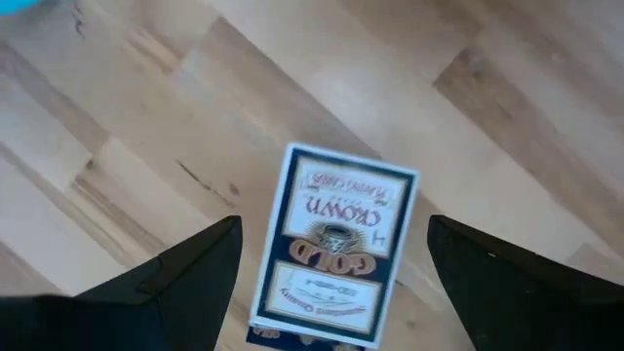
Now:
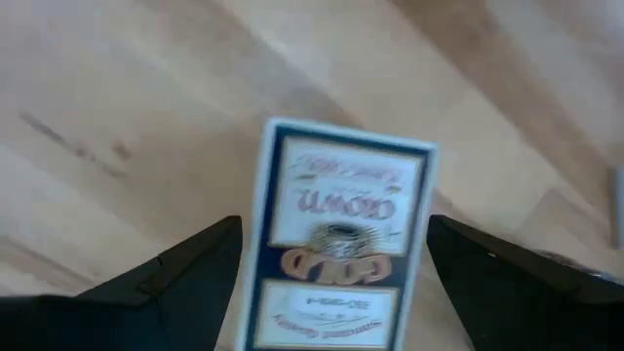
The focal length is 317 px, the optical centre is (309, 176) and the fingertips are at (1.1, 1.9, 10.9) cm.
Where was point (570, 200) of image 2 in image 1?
[605, 255]
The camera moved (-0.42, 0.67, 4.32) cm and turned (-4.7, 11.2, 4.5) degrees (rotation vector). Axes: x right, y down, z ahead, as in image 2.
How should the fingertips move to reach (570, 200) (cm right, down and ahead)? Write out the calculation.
In image 1: (605, 255)
Lens distortion: small
Corrected for the turn = (605, 255) rotated by (4.7, -11.2, -4.5) degrees = (506, 201)
Disparity in x = 506 - 570 = -64 px
Pixels from centre = 506 - 309 = 197 px
Depth = (focal length * move right - pixels from centre * move ahead) / disparity = (317 * (-0.42) - 197 * 4.32) / (-64) = (-133.14 - 851.04) / (-64) = -984.18 / (-64) = 15.4 cm
Right of the camera: about 12.9 cm
Down from the camera: about 1.2 cm
From the fingertips = (right, down, depth) - fingertips = (12.9, 1.2, 15.4) - (1.1, 1.9, 10.9) = (11.8, -0.7, 4.5) cm
Between the fingers? no
